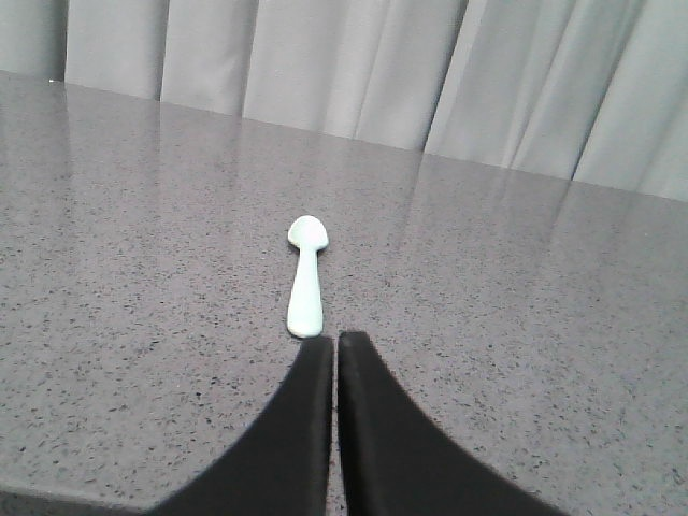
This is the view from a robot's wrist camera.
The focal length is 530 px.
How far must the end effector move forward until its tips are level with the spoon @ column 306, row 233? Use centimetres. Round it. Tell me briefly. The spoon @ column 306, row 233: 29 cm.
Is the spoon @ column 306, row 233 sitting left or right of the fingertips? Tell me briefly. Left.
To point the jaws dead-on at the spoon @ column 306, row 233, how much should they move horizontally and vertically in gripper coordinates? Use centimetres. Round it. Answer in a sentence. Shift 1 cm left and 8 cm down.
